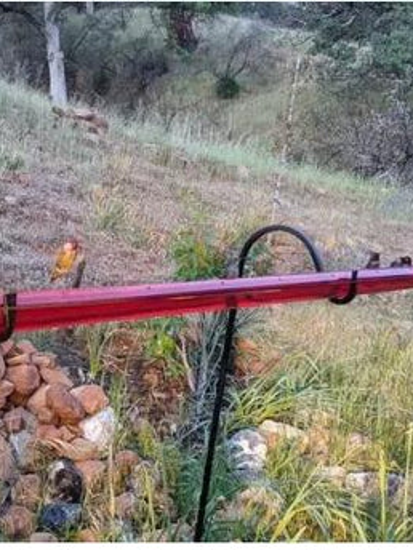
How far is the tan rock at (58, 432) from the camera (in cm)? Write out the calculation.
Edges: (36, 430), (76, 434)
Real size ≈ 10.1 cm
Size in the image = √((76 - 36)² + (434 - 430)²) = 40 px
Focal length ≈ 850 px
Distance from the camera = focal length × real size / size in the image = 850 × 10.1 / 40 = 214.6 cm
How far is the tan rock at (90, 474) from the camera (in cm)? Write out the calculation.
Edges: (75, 466), (106, 466)
Real size ≈ 7.2 cm
Size in the image = 106 - 75 = 31 px
Distance from the camera = focal length × real size / size in the image = 850 × 7.2 / 31 = 197.4 cm
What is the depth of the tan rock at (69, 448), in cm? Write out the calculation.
Edges: (43, 447), (98, 447)
Real size ≈ 13.0 cm
Size in the image = 98 - 43 = 55 px
Distance from the camera = focal length × real size / size in the image = 850 × 13.0 / 55 = 200.9 cm
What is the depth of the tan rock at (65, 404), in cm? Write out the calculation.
Edges: (53, 384), (76, 424)
Real size ≈ 11.7 cm
Size in the image = √((76 - 53)² + (424 - 384)²) = 46 px
Distance from the camera = focal length × real size / size in the image = 850 × 11.7 / 46 = 216.2 cm
